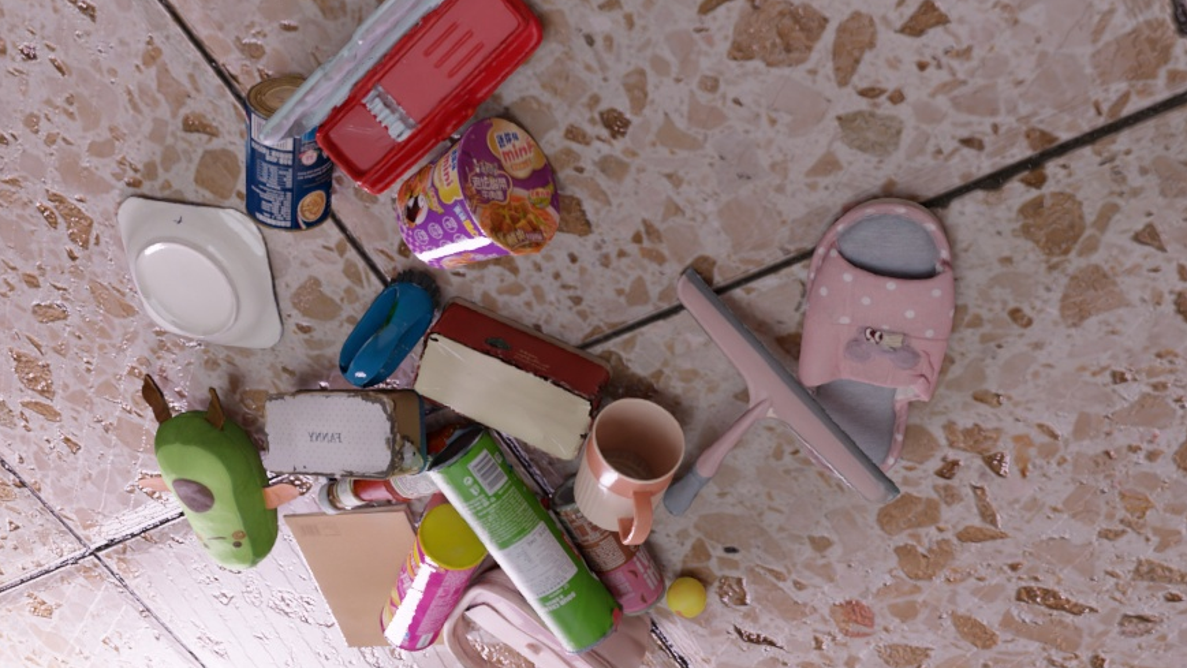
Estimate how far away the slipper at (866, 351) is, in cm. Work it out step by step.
Edges: (924, 206), (871, 460)
Physical size parallel to the image plane ≈ 20.7 cm
Apparent size = √((924 - 871)² + (460 - 206)²) = 259 px
Focal length ≈ 1250 px
Depth = focal length · physical size / apparent size = 1250 · 20.7 / 259 = 99.9 cm
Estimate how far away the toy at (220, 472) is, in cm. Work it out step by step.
Edges: (141, 390), (278, 528)
Physical size parallel to the image plane ≈ 21.1 cm
Apparent size = √((278 - 141)² + (528 - 390)²) = 194 px
Depth = focal length · physical size / apparent size = 1250 · 21.1 / 194 = 136.0 cm
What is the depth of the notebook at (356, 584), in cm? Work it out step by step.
Edges: (357, 509), (356, 648)
Physical size parallel to the image plane ≈ 15.6 cm
Apparent size = √((357 - 356)² + (648 - 509)²) = 139 px
Depth = focal length · physical size / apparent size = 1250 · 15.6 / 139 = 140.3 cm
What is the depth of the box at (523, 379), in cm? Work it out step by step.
Edges: (426, 339), (594, 415)
Physical size parallel to the image plane ≈ 16.7 cm
Apparent size = √((594 - 426)² + (415 - 339)²) = 184 px
Depth = focal length · physical size / apparent size = 1250 · 16.7 / 184 = 113.5 cm
